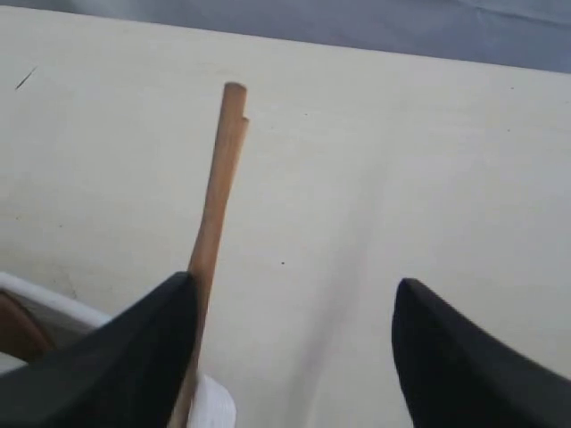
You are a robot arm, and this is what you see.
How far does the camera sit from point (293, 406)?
210 mm or so.
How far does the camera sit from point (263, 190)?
261 mm or so.
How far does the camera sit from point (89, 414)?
60 mm or so.
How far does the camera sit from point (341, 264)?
236 mm or so.
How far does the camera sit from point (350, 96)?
282 mm or so.
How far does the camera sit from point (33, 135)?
301 mm or so.
